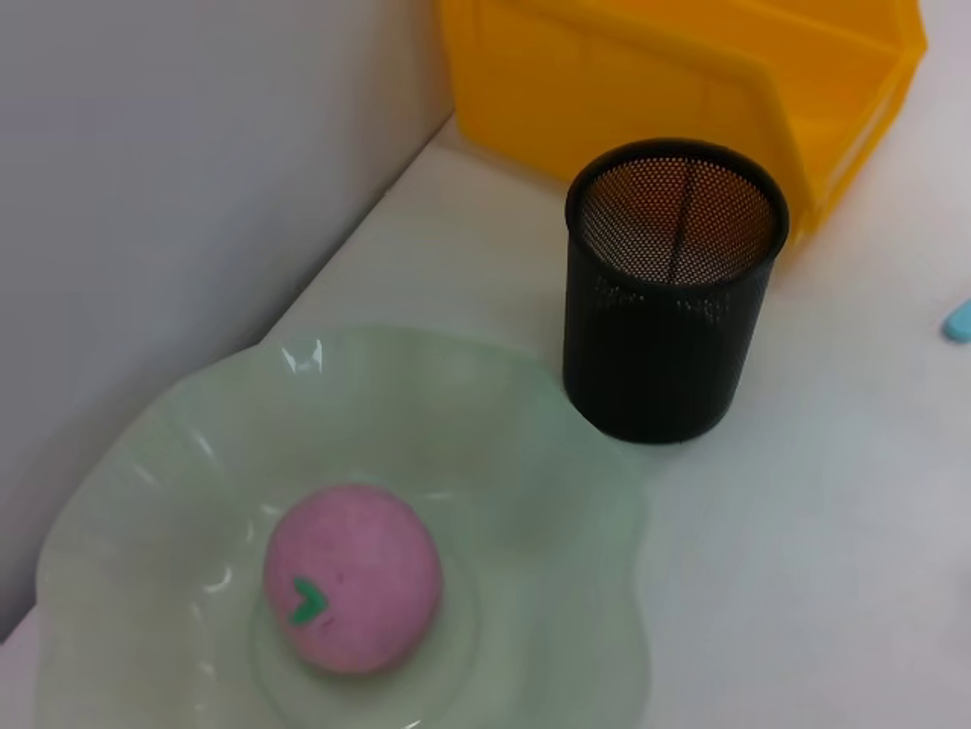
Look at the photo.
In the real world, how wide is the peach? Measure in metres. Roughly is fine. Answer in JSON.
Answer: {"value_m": 0.06}
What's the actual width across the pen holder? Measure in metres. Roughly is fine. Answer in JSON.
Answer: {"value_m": 0.08}
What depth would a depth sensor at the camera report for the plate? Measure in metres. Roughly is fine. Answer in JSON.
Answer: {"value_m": 0.36}
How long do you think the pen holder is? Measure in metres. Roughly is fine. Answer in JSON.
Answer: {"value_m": 0.13}
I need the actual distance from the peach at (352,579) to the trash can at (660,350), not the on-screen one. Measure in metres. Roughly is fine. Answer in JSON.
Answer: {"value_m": 0.15}
